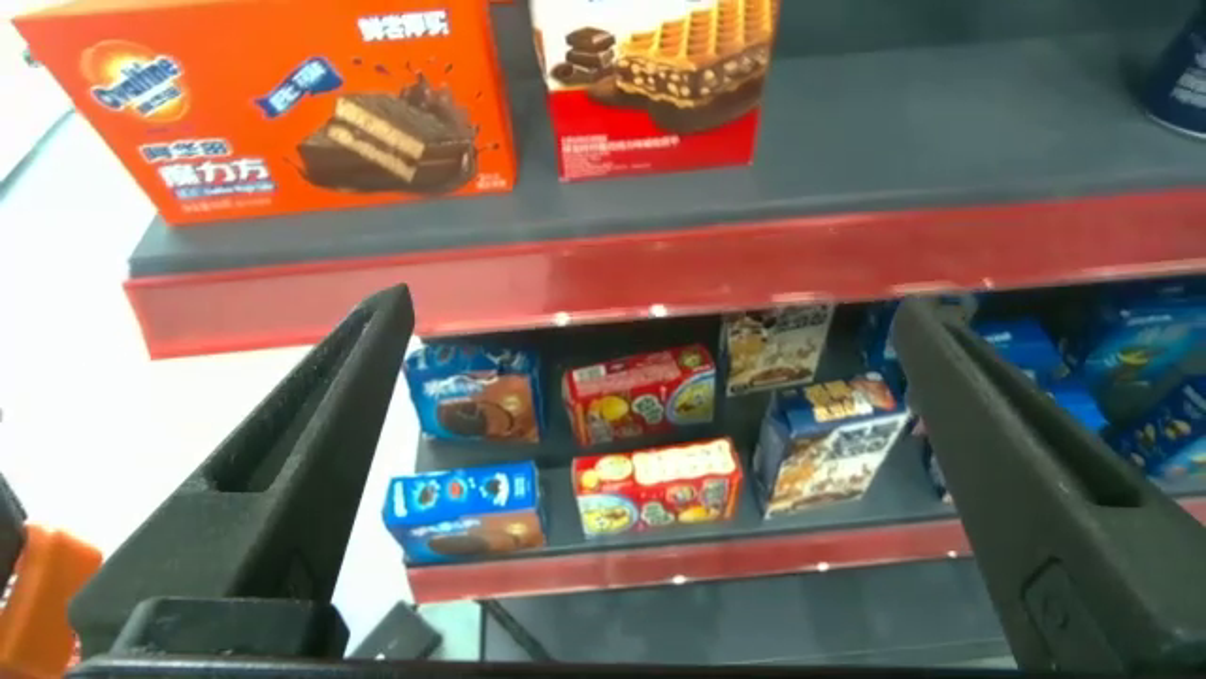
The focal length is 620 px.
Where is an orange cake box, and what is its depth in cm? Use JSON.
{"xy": [277, 106], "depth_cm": 23.9}
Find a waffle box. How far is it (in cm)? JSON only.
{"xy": [654, 66], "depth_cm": 24.6}
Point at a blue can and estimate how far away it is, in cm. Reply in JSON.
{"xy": [1174, 93], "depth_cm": 29.9}
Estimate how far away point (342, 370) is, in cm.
10.2
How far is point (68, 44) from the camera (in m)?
0.217
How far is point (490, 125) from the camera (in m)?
0.256
